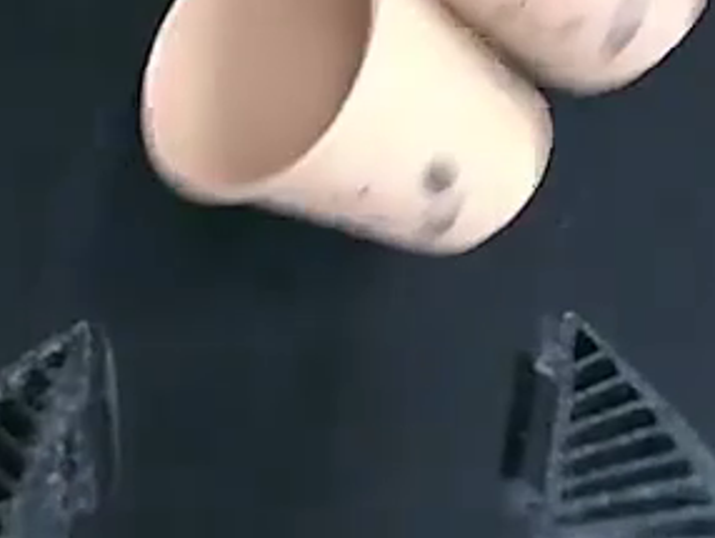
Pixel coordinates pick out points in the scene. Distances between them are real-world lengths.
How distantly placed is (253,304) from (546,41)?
10.8cm

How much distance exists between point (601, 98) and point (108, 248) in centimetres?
18.0

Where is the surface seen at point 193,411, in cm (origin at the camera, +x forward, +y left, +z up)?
(32.7, 4.7, -4.1)

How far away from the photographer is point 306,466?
1.176 ft

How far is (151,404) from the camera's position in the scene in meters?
0.317

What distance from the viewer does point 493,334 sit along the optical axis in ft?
1.282

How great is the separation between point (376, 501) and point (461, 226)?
0.118m

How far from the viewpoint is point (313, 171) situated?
0.251 meters

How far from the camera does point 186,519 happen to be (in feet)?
1.104

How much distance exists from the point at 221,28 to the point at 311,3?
24 mm

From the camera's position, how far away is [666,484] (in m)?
0.113

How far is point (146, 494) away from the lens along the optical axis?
32.6 cm

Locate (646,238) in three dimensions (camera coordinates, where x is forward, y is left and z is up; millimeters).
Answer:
(423, -101, 11)

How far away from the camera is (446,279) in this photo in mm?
371

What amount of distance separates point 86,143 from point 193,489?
0.365 feet

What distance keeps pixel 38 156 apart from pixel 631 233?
0.224 metres

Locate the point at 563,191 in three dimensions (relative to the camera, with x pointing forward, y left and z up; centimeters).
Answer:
(39.1, -6.8, 2.6)

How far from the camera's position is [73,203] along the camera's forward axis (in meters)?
0.287
